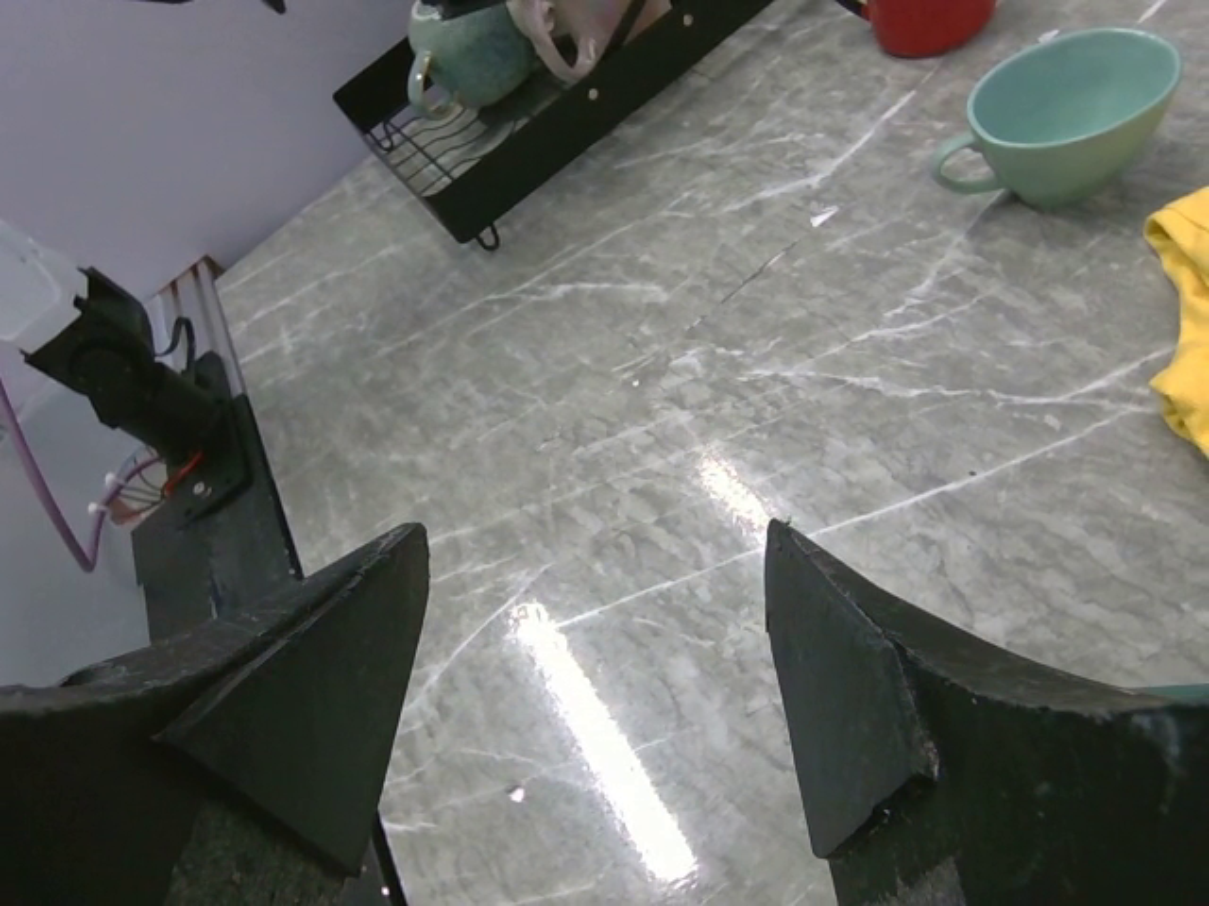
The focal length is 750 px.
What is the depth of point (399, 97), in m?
0.758
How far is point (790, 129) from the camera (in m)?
0.541
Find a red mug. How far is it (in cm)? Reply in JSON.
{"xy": [913, 38], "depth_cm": 51.3}
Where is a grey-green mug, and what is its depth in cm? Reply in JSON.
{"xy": [1064, 114], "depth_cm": 41.3}
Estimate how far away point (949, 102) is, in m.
0.491
